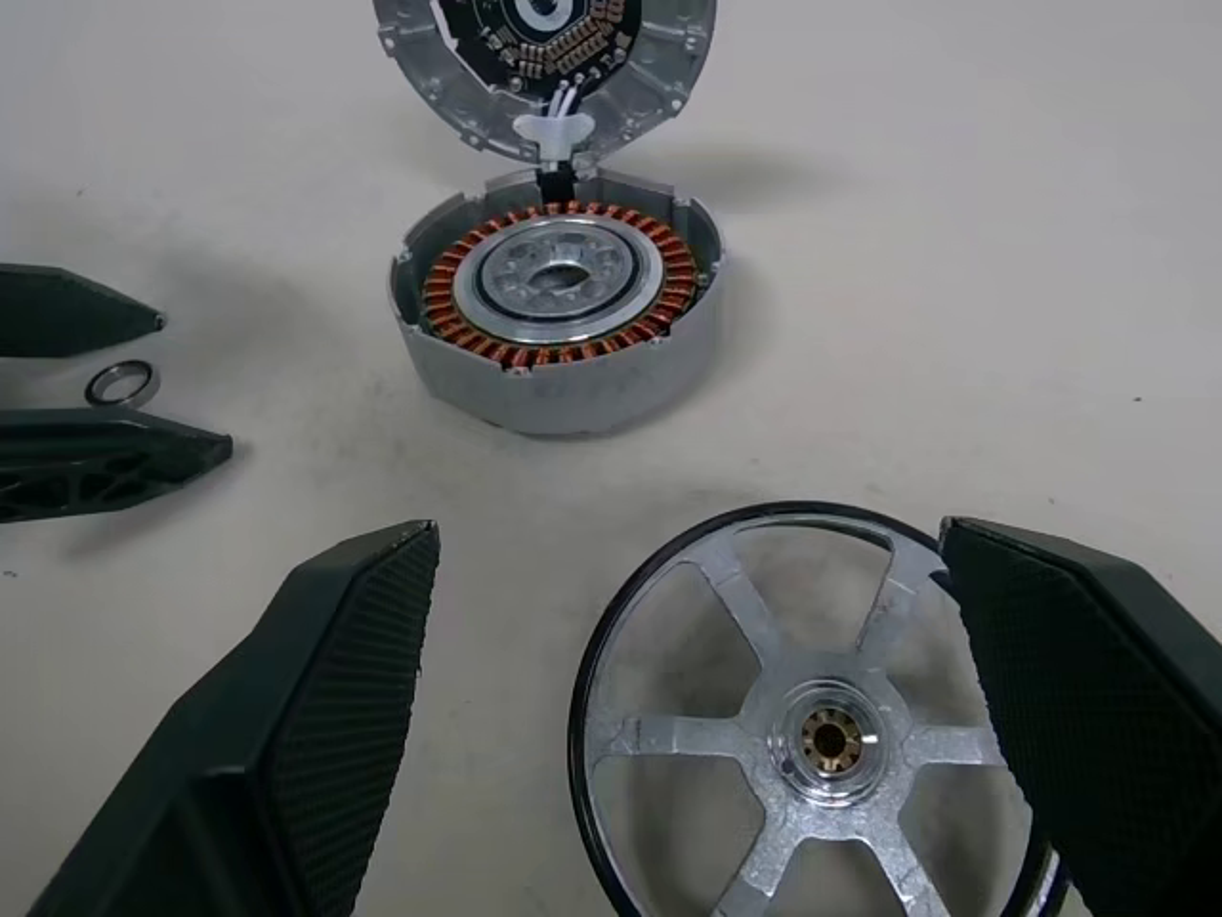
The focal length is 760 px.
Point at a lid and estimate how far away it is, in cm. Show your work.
Position in the image: (489, 62)
Endpoints: (411, 83), (694, 83)
Size in pixels = 694 - 411 = 283 px
Actual size: about 8.3 cm
Depth = focal length * actual size / size in pixels = 760 * 8.3 / 283 = 22.3 cm
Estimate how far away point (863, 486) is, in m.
0.187
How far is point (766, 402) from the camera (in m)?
0.209
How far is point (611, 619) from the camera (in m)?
0.135
